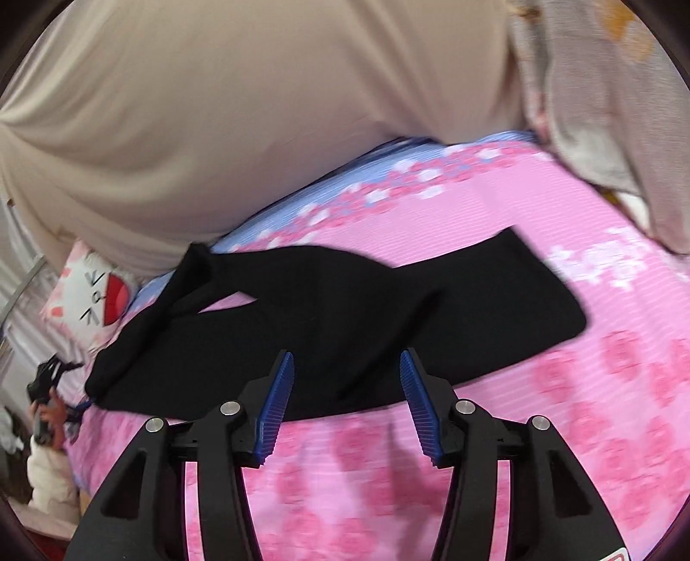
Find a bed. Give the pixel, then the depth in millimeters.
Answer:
(557, 215), 206 millimeters

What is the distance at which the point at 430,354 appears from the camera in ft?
0.590

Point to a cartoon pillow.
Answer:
(86,298)

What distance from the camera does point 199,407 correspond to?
0.801ft

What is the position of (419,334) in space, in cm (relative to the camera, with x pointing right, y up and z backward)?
(5.6, -3.1, -19.6)

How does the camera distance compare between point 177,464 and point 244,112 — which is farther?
point 244,112

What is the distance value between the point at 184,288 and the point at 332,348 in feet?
1.143

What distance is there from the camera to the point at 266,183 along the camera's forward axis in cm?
46.5

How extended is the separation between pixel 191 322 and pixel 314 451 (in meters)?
0.319

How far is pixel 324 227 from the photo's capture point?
0.397 metres

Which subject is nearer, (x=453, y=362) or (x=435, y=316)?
(x=453, y=362)

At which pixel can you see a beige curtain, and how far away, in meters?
(216, 108), 0.319 meters

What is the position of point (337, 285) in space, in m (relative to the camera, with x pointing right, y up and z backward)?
(-0.009, 0.008, -0.266)

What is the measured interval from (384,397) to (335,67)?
0.430 m

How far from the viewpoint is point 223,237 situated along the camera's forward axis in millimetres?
609

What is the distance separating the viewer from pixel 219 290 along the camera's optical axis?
15.31 inches

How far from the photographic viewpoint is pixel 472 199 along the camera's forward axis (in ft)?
0.933

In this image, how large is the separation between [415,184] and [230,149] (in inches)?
12.28

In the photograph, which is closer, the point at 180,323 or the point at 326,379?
the point at 326,379

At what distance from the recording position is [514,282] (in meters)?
0.177
